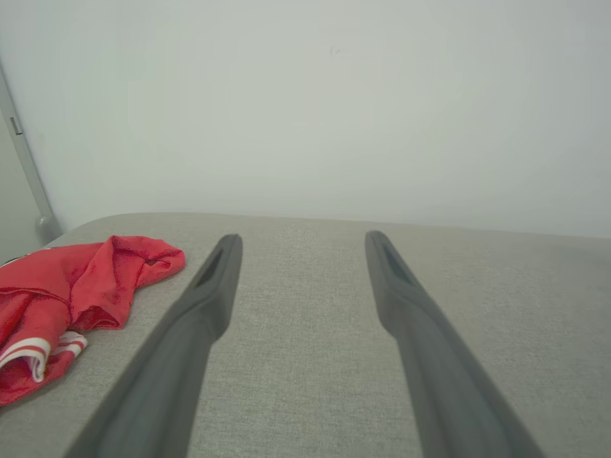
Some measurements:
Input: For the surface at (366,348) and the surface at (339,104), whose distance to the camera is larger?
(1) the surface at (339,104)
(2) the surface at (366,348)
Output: 1
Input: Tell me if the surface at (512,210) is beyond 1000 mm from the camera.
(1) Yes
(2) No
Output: 2
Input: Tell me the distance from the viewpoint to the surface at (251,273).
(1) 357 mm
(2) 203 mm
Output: 1
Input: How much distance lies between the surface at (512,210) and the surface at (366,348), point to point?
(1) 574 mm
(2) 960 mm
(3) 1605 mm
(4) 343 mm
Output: 1
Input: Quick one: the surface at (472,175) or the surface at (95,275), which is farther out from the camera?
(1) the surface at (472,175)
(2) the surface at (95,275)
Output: 1
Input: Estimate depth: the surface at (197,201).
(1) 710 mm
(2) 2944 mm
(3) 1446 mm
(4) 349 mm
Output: 1
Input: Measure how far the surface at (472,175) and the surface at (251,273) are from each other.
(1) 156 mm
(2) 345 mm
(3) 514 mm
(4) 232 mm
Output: 3
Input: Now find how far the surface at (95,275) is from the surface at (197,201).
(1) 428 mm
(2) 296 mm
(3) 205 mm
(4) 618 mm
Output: 1
